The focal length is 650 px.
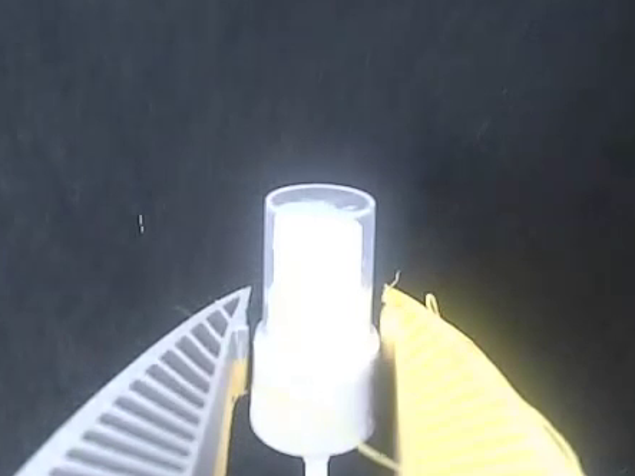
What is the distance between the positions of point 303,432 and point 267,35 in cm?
8.8

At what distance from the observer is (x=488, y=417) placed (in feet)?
0.310

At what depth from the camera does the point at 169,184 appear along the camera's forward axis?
6.24 inches

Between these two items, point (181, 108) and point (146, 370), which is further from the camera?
point (181, 108)

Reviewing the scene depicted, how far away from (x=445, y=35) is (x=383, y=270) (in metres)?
0.059

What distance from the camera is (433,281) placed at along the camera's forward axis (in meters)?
0.167

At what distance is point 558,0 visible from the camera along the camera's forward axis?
5.94 inches

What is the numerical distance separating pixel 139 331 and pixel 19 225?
3.9cm

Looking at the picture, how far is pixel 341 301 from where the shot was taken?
115 mm

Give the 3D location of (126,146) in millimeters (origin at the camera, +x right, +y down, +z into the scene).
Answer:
(-45, -22, 156)

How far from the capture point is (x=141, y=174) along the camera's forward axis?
0.158 metres

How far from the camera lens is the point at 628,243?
0.546 feet

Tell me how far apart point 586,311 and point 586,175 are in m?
0.036

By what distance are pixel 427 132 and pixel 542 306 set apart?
0.055m

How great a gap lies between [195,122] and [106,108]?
0.020 meters

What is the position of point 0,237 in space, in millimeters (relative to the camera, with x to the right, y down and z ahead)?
(-76, 0, 161)

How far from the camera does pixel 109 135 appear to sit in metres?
0.155

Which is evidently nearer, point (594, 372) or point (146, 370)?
point (146, 370)

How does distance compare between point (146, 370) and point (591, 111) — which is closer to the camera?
point (146, 370)

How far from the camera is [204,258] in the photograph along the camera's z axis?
0.164m

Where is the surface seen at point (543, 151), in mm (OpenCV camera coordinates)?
(56, -22, 160)
